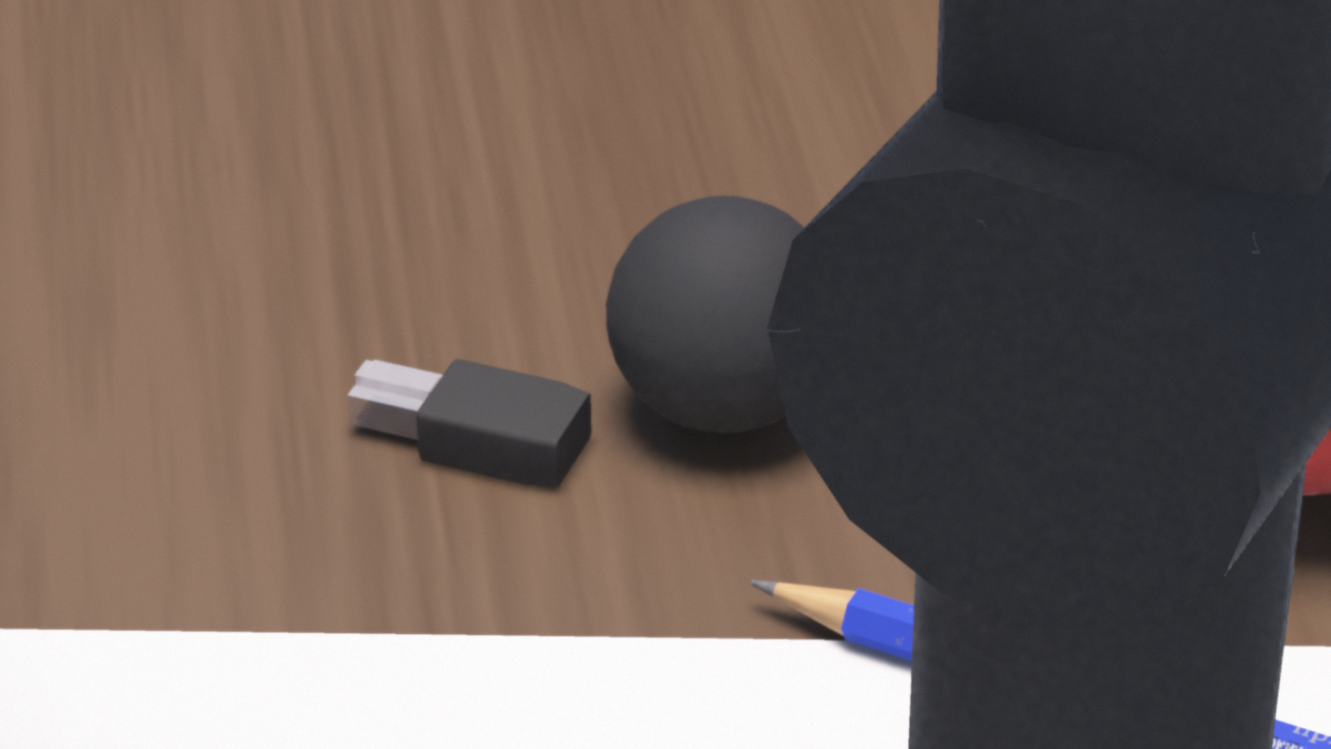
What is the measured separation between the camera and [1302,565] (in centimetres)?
66.5

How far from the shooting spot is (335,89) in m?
0.792

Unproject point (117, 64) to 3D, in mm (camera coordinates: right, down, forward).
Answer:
(-115, -65, 800)

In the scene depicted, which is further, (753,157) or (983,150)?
(753,157)

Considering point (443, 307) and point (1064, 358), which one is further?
point (443, 307)

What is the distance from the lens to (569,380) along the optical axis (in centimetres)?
71.0

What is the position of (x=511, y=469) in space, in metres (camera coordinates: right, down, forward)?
(-0.028, 0.017, 0.683)

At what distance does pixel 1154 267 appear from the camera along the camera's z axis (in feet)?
1.345

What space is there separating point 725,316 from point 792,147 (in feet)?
0.367

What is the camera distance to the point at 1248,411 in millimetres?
414

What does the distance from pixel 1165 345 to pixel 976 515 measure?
1.51 inches

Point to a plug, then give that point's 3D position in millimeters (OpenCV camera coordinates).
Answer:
(477, 417), at (-33, 8, 682)

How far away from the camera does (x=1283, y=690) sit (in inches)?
25.11

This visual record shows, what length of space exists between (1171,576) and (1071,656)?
32mm

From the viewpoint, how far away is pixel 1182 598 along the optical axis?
43.3 cm

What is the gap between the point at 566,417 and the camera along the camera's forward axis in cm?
68.3

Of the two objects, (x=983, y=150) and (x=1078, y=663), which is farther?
(x=1078, y=663)
